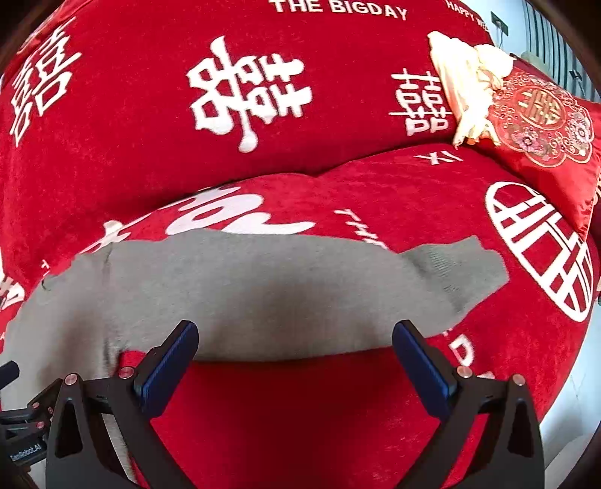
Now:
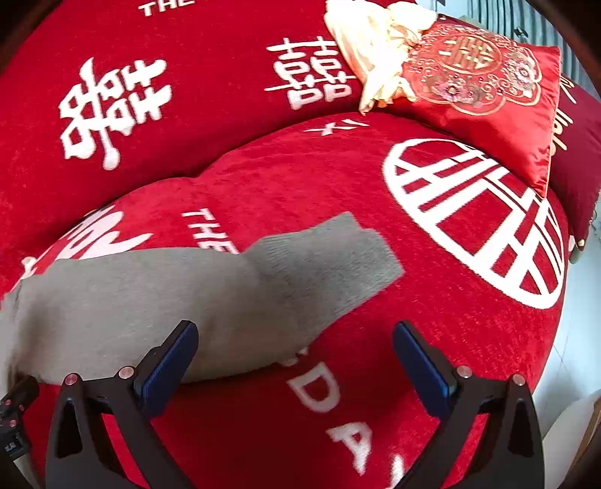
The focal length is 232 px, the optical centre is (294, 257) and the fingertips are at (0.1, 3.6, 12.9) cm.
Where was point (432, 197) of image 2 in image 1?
[518, 233]
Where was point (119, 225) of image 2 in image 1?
[263, 207]
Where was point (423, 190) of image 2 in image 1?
[512, 226]
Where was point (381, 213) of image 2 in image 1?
[491, 239]
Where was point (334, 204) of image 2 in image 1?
[463, 228]
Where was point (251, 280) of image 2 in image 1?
[414, 274]
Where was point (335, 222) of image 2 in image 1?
[468, 241]
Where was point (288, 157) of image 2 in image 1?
[416, 180]
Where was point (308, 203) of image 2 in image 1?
[444, 223]
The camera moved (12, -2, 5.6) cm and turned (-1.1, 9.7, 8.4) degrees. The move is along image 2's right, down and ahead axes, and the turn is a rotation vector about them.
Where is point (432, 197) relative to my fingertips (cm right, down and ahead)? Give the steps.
Same point in image 1: (518, 233)
Lens distortion: too large to triangulate
Depth by eye ≈ 18.5 cm
Right of the camera ≈ 13.0 cm
Down from the camera ≈ -5.6 cm
Offset = (right, down, depth) - fingertips = (13.0, -5.6, 18.5) - (0.1, 3.6, 12.9) = (12.9, -9.2, 5.6) cm
If I closed now, would that point be between the fingertips? no
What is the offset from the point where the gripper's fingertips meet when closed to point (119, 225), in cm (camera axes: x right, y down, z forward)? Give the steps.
Same point in image 1: (263, 207)
Lens distortion: too large to triangulate
Depth by eye ≈ 22.5 cm
Right of the camera ≈ -21.7 cm
Down from the camera ≈ -4.0 cm
Offset = (right, down, depth) - fingertips = (-21.7, -4.0, 22.5) - (0.1, 3.6, 12.9) = (-21.8, -7.6, 9.6) cm
If I closed now, would that point be between the fingertips? no
